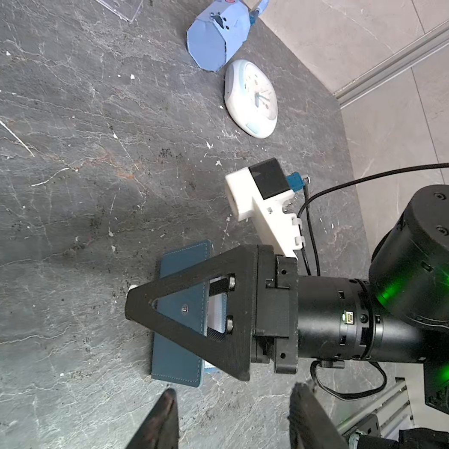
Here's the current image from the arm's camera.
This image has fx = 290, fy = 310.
The depth at the card holder at [178, 361] is 23.8 cm.
In the photo, the card holder at [178, 361] is found to the left of the gripper.
